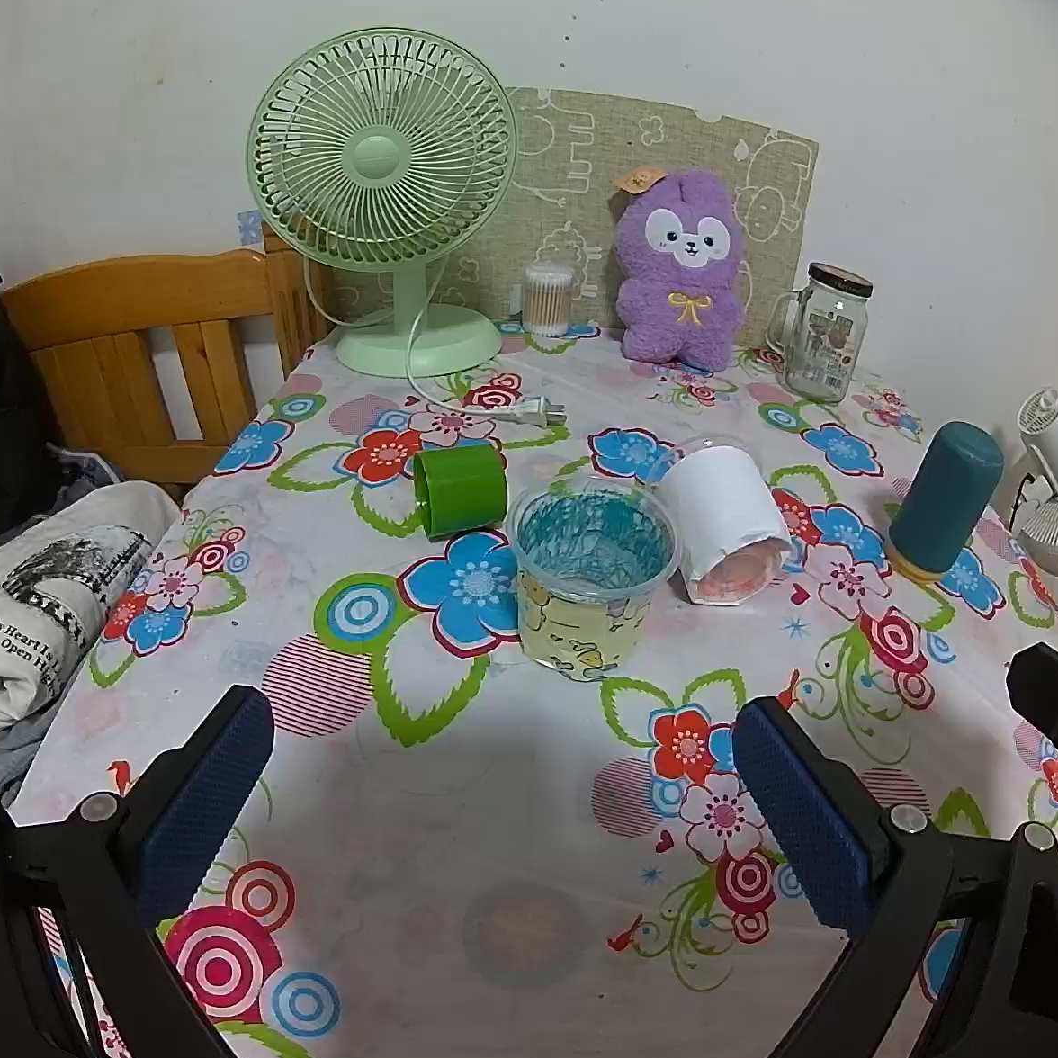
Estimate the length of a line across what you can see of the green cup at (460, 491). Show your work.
True size ≈ 4.9 cm
Edges: (453, 446), (467, 530)
Apparent size = sqrt((467 - 453)^2 + (530 - 446)^2) = 85 px
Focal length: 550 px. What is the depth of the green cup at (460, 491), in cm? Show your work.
Depth = focal length * true size / apparent size = 550 * 4.9 / 85 = 31.7 cm
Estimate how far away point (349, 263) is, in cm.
41.9
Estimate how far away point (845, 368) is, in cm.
47.0
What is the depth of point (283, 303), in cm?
58.1
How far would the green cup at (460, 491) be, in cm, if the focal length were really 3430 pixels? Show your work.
Depth = focal length * true size / apparent size = 3430 * 4.9 / 85 = 197.7 cm
